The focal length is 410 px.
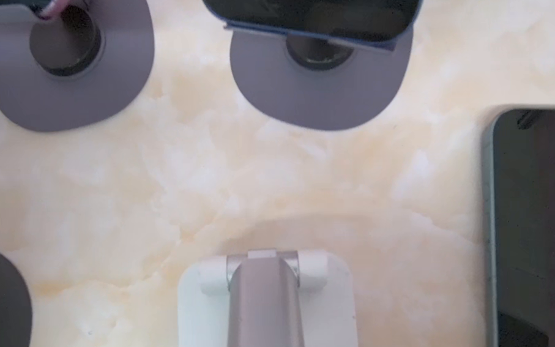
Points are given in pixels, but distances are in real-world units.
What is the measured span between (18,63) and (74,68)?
0.032 meters

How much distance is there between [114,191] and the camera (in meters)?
0.186

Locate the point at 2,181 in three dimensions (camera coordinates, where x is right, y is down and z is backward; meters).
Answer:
(-0.128, 0.004, -0.190)

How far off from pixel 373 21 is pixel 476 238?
9.4cm

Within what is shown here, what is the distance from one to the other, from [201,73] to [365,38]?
89mm

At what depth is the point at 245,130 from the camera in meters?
0.192

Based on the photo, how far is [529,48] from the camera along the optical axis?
0.198 metres

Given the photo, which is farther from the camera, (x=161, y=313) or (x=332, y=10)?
(x=161, y=313)

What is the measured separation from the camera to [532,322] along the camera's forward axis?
0.496 ft

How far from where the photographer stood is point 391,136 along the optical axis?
0.616 ft

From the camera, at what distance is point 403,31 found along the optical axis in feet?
0.453

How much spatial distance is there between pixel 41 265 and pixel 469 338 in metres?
0.183

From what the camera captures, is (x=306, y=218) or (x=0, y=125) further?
(x=0, y=125)

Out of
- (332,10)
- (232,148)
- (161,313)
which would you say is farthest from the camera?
(232,148)

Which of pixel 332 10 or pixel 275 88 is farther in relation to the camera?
pixel 275 88

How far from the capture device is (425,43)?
0.202 metres

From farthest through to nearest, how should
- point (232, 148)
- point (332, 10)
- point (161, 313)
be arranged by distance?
1. point (232, 148)
2. point (161, 313)
3. point (332, 10)

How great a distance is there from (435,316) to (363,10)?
11.0 cm

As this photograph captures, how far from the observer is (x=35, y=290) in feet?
0.566

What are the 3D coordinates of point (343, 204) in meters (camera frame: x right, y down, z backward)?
(0.028, 0.014, -0.178)

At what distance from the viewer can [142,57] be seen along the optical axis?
20.7 cm

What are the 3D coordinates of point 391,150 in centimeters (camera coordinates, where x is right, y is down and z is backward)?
(5.0, -0.8, -18.6)

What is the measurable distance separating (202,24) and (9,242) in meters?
0.130
